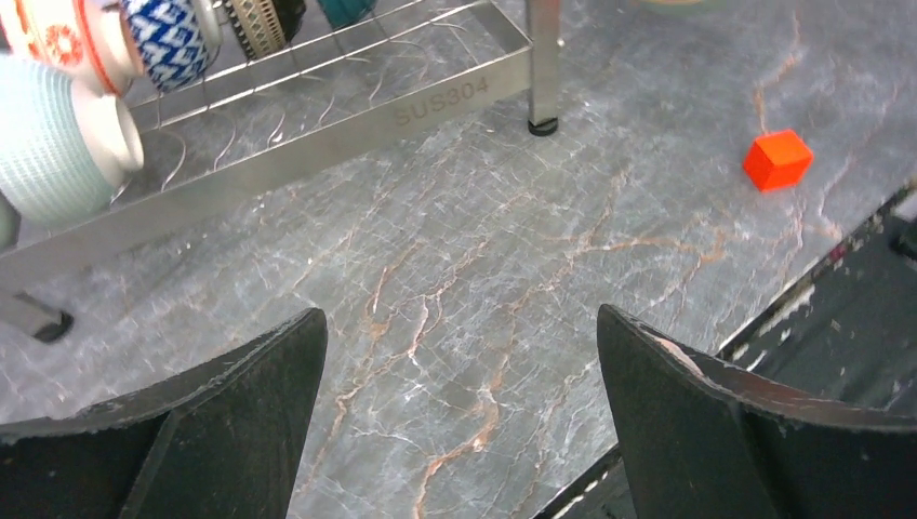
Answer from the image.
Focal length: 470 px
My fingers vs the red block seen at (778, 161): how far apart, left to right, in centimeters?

Right by 19.4 centimeters.

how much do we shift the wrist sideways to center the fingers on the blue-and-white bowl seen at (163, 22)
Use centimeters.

Left by 21.5 centimeters.

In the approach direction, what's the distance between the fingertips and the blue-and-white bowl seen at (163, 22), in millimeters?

266 millimeters.

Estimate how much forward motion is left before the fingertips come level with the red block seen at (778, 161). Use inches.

5.7 inches.

